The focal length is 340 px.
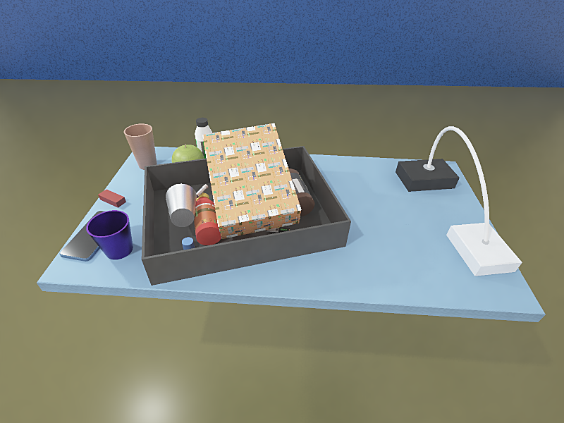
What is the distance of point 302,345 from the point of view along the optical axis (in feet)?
4.532

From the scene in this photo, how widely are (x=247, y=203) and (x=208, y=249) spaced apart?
0.115m

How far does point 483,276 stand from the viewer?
683 millimetres

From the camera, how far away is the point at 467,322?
1.477m

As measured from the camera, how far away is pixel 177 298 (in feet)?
2.153

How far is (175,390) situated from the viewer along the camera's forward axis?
1243mm

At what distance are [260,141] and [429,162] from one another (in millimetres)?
453

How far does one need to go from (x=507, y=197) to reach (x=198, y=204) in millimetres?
2126

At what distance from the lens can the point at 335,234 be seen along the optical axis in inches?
27.49

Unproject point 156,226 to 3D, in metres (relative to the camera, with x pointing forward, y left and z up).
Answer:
(0.763, 0.280, -0.034)

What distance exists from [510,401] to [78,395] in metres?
1.559

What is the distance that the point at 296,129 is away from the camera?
2.749 m

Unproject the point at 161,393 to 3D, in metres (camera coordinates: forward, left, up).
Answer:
(1.235, 0.435, -0.656)

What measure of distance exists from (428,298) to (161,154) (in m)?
0.791

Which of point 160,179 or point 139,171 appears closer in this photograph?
point 160,179

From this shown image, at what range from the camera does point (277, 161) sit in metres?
0.718

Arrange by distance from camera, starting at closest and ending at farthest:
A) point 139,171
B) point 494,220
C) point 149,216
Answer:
point 149,216 → point 139,171 → point 494,220

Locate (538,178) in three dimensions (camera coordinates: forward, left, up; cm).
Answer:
(231.2, -173.4, 22.7)

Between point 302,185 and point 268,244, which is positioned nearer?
point 268,244

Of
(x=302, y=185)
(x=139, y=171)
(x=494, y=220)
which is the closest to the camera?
(x=302, y=185)

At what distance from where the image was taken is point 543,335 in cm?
144.0

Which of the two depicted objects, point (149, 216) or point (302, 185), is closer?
point (149, 216)

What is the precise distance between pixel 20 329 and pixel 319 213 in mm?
1397
